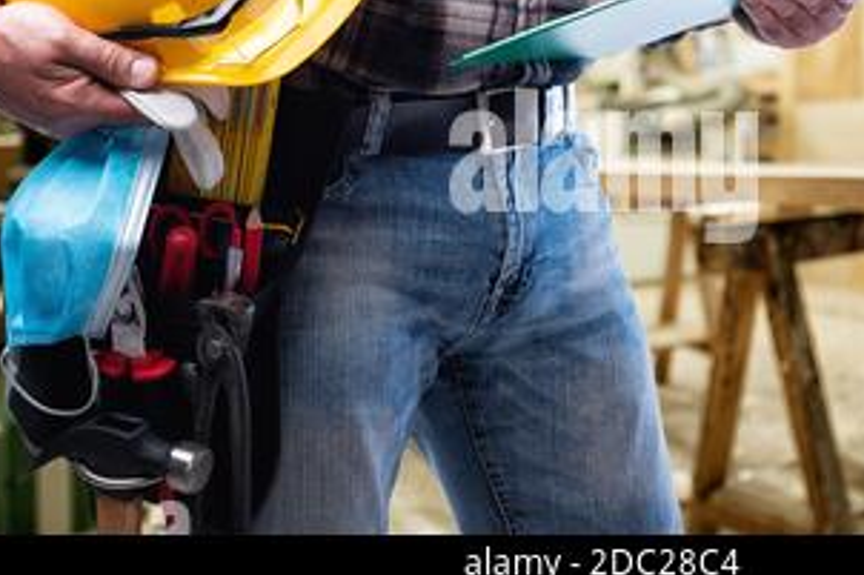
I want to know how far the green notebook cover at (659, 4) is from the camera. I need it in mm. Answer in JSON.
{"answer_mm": 834}
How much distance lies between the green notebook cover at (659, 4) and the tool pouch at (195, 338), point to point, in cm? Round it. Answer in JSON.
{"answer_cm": 43}
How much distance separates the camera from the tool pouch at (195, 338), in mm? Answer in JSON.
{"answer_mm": 855}
